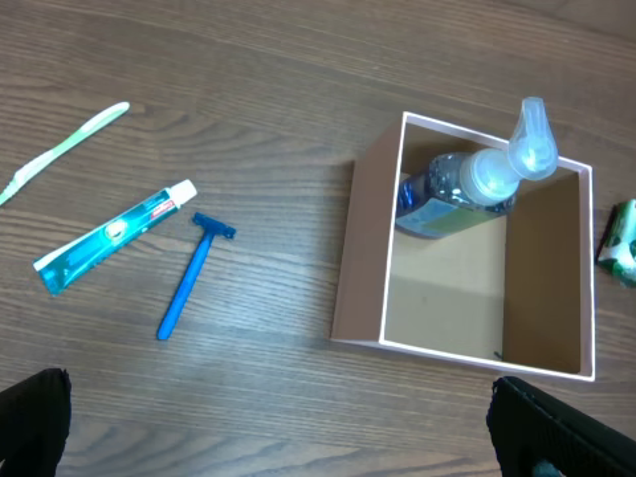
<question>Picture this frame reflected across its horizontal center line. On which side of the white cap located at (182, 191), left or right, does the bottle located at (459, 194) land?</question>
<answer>right</answer>
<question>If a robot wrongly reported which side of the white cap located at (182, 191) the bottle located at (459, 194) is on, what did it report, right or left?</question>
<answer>left</answer>
